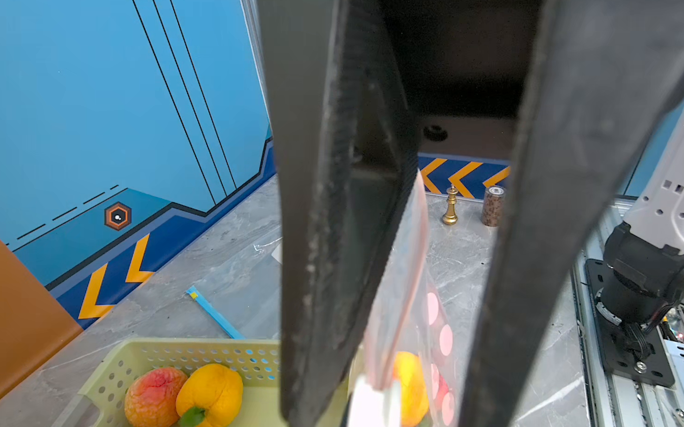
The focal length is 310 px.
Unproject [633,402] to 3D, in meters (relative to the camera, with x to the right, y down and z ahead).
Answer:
(0.343, 0.208, 0.327)

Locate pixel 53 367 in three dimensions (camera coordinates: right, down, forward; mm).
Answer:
(-415, 211, 481)

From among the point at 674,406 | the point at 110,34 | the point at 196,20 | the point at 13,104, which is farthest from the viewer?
the point at 196,20

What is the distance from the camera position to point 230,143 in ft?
2.59

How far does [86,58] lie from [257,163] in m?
0.40

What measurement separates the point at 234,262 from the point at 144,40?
0.40 m

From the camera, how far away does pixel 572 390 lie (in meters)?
0.35

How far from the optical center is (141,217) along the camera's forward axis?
62.4 centimetres

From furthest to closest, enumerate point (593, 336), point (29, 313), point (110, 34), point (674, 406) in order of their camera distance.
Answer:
point (110, 34)
point (29, 313)
point (593, 336)
point (674, 406)

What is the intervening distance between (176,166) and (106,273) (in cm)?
22.3

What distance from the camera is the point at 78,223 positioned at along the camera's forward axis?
0.54 meters

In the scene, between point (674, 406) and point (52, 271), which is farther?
point (52, 271)

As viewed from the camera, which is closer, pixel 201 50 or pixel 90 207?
pixel 90 207

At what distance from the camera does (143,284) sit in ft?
2.03

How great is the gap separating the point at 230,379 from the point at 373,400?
34.8 centimetres

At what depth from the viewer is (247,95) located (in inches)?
32.06

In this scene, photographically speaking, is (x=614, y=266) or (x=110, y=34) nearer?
(x=614, y=266)

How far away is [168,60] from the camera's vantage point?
2.072ft

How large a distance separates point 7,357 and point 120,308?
135mm

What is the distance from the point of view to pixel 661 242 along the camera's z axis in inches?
12.24

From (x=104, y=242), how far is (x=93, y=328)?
13.3 cm

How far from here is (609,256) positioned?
0.36 m

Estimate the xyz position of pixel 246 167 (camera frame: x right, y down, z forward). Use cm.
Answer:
(-24.4, -10.9, 84.3)
